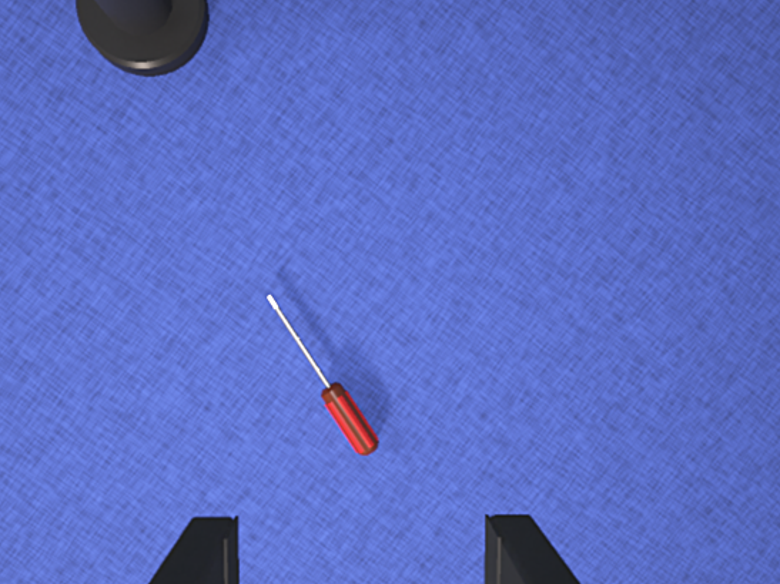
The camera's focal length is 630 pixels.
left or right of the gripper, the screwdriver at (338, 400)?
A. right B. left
B
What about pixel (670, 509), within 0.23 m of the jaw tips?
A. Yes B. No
B
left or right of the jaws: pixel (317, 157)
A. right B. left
B
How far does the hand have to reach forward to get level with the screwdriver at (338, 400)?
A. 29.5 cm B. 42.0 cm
A
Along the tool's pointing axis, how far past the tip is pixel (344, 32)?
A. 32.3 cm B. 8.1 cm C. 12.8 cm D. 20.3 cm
A
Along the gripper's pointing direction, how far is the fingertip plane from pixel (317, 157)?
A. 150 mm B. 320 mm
B
